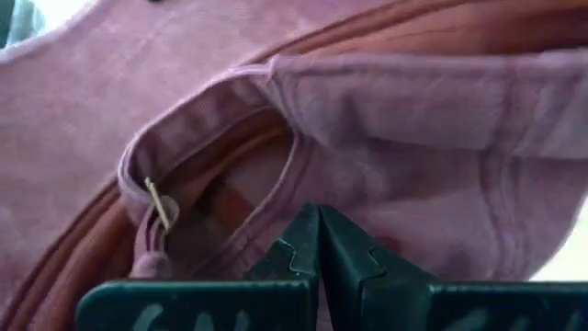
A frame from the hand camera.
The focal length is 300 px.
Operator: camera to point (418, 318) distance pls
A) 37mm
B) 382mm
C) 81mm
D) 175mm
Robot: A
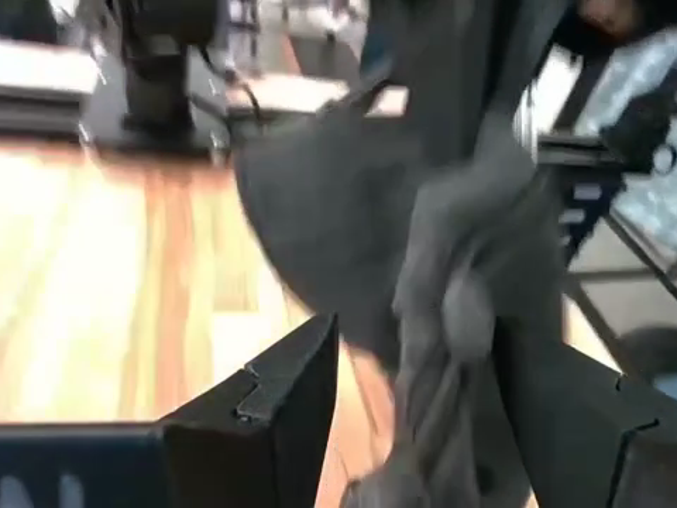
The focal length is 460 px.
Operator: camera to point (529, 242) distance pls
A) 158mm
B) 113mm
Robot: B
